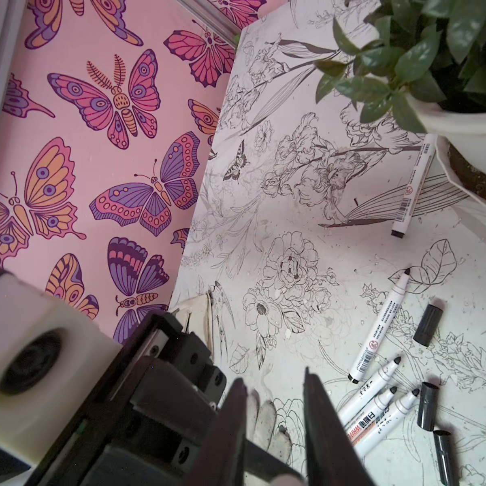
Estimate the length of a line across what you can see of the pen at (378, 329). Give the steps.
Actual size ≈ 12.5 cm
Edges: (352, 381), (409, 269)
Size in pixels = sqrt((409 - 352)^2 + (381 - 269)^2) = 126 px
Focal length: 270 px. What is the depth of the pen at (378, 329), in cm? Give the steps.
Distance from the camera = focal length * actual size / size in pixels = 270 * 12.5 / 126 = 26.8 cm
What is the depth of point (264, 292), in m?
0.43
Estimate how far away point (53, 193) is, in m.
0.56
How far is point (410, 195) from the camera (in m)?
0.28
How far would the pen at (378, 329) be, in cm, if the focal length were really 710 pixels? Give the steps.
Distance from the camera = focal length * actual size / size in pixels = 710 * 12.5 / 126 = 70.4 cm
